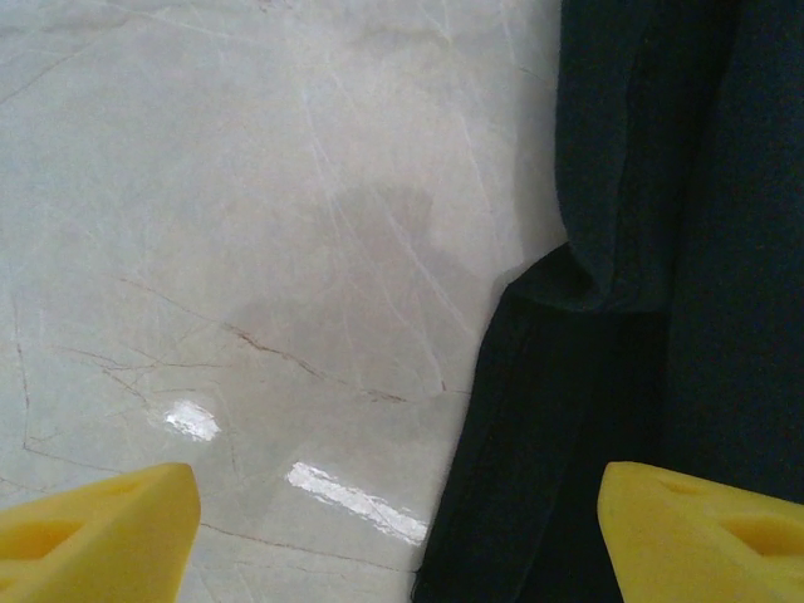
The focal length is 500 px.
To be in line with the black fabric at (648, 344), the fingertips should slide 7 cm to the right.
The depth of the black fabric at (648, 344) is 13 cm.
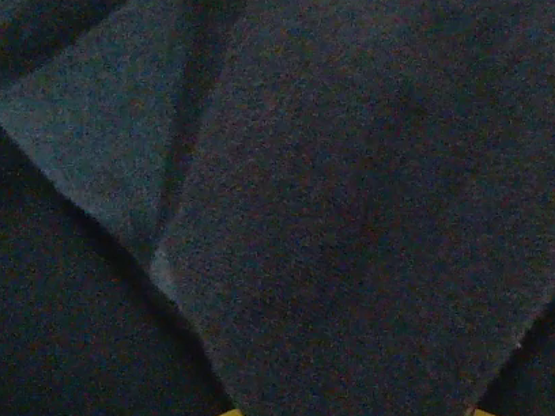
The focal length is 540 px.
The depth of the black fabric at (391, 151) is 7 cm.
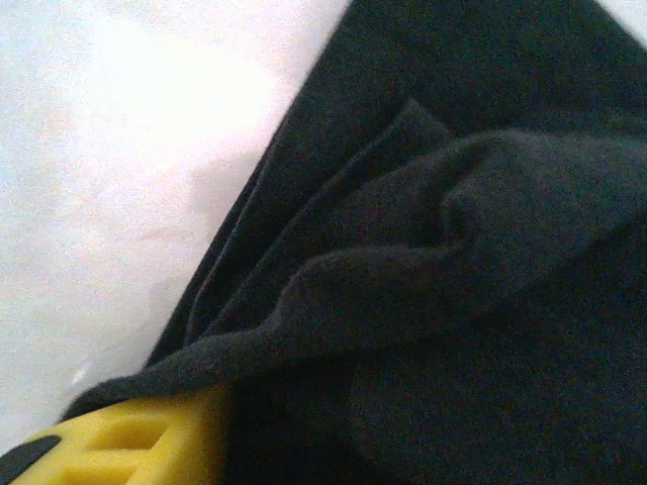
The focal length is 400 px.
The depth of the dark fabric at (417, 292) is 8 cm.
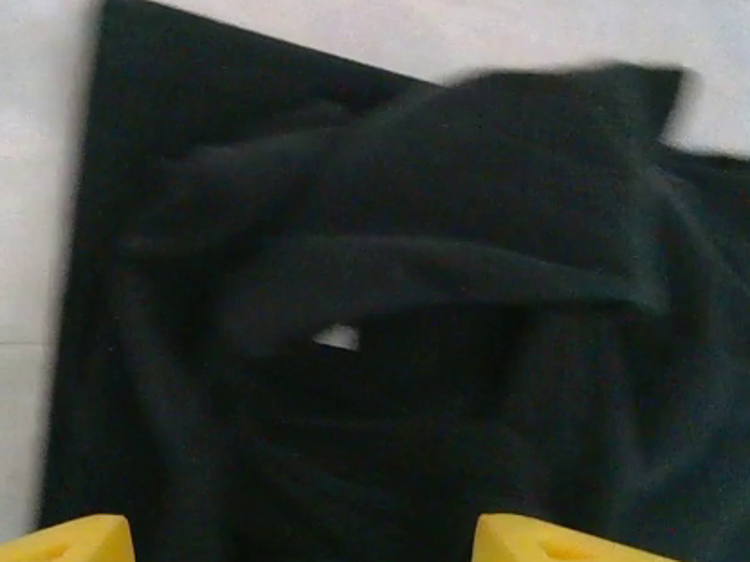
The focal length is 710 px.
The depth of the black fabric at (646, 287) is 17 cm.
